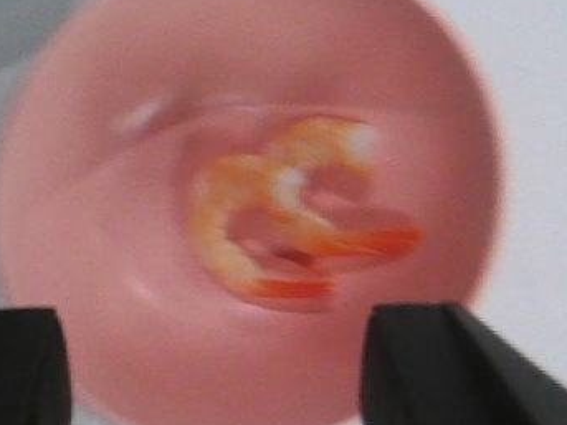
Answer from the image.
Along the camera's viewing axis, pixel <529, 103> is 28.8 cm out.
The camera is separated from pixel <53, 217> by 22.8 cm.
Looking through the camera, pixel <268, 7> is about 23.5 cm away.
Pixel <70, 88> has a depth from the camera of 21.7 cm.
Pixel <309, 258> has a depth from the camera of 26.2 cm.
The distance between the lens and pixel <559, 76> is 28.9 cm.
